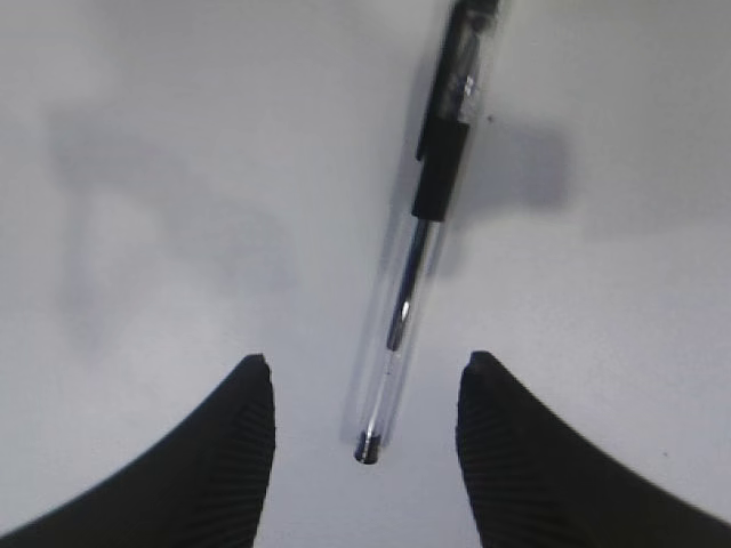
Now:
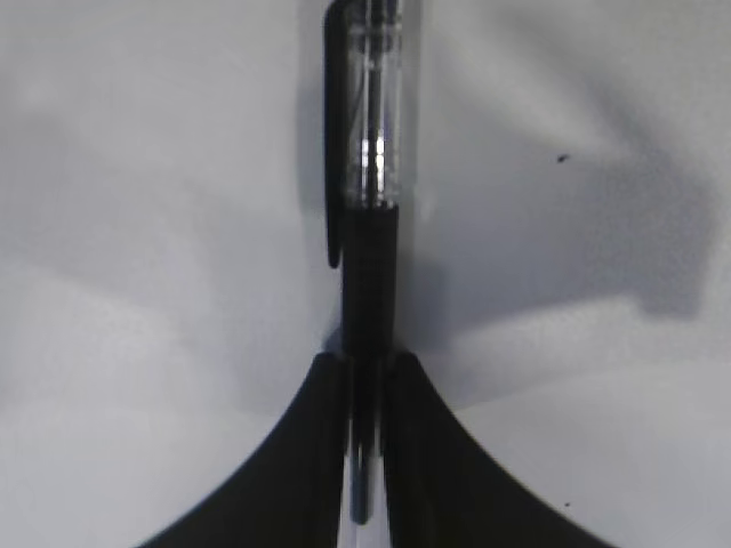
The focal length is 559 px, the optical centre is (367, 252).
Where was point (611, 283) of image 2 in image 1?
[523, 195]
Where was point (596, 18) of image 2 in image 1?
[500, 25]
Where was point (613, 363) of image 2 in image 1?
[530, 255]
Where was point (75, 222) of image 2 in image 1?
[177, 156]
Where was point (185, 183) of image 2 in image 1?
[251, 129]
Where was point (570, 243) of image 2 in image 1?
[495, 167]
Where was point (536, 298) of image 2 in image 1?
[475, 207]
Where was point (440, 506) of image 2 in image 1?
on the gripper
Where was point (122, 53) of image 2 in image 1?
[220, 46]
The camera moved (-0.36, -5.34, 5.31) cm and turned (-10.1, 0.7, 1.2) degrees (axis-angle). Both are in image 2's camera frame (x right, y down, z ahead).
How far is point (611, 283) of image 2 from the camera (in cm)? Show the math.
Match in image 1: (523, 195)
Lens distortion: small
With the camera's turn undone = (523, 195) rotated by (10.1, -0.7, -1.2) degrees = (519, 90)
Shift in y = 90 − 283 = -193 px
Pixels from centre = 90 − 252 = -162 px
Depth = (focal length × move down − pixels from centre × move ahead) / shift = (559 × (-5.34) − (-162) × 5.31) / (-193) = (-2985.06 − (-860.22)) / (-193) = -2124.84 / (-193) = 11.0 cm
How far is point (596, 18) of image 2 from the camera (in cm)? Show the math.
Match in image 1: (500, 25)
Lens distortion: small
With the camera's turn undone = (500, 25) rotated by (10.1, -0.7, -1.2) degrees = (499, -102)
Shift in y = -102 − 18 = -120 px
Pixels from centre = -102 − 252 = -354 px
Depth = (focal length × move down − pixels from centre × move ahead) / shift = (559 × (-5.34) − (-354) × 5.31) / (-120) = (-2985.06 − (-1879.74)) / (-120) = -1105.32 / (-120) = 9.2 cm
